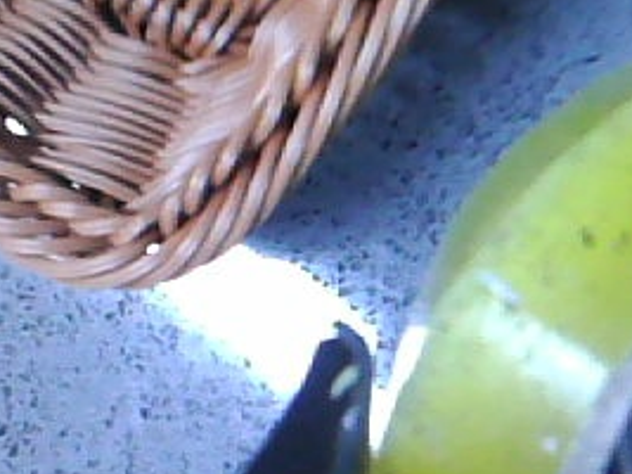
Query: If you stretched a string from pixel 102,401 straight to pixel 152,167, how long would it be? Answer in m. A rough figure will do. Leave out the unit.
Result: 0.07
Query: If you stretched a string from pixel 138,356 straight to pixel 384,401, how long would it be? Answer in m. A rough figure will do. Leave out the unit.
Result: 0.18
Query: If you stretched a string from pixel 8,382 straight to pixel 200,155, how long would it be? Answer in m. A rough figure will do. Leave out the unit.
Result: 0.10
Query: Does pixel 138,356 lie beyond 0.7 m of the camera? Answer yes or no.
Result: no
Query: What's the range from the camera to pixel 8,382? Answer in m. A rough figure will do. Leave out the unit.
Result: 0.28
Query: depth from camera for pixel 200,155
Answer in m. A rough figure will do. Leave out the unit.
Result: 0.21
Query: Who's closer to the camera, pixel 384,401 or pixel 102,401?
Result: pixel 384,401
